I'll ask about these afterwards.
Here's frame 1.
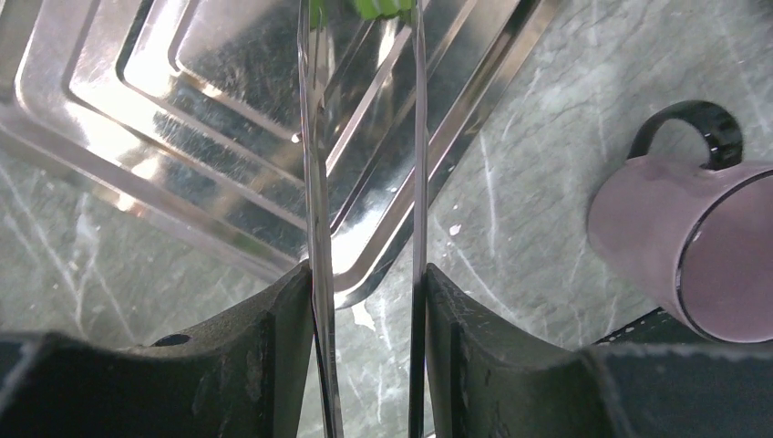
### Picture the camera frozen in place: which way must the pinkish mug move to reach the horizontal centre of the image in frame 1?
Left.

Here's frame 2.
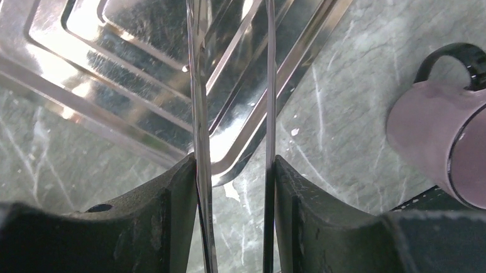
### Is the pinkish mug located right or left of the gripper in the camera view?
Right.

